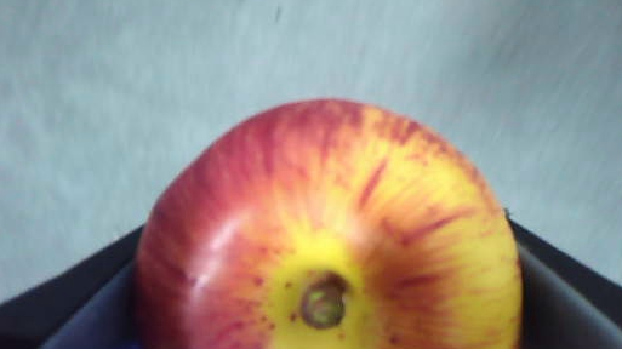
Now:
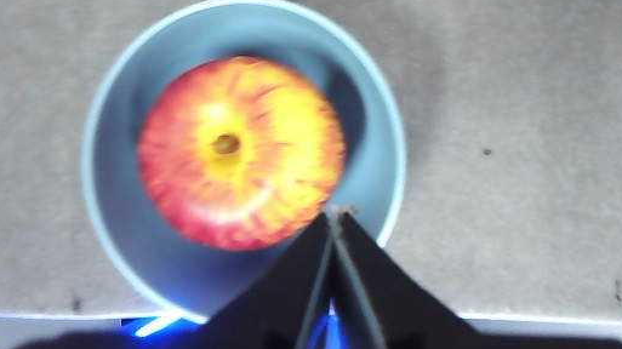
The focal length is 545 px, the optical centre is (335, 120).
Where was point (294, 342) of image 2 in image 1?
on the gripper
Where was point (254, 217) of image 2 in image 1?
out of view
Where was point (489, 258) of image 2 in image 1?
out of view
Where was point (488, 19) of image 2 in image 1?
hidden
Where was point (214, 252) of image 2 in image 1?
out of view
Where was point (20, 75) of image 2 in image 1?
hidden
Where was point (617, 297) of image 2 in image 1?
out of view
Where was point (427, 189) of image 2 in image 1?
out of view
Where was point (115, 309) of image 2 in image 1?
out of view
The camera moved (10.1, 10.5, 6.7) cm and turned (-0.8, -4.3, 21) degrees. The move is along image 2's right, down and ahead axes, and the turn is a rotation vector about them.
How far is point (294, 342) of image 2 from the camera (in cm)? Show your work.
Same point in image 1: it moves with the camera, so can't triangulate
Depth ≈ 7.5 cm
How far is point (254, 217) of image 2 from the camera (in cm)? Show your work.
Same point in image 1: out of view, so can't triangulate
Depth ≈ 18.9 cm
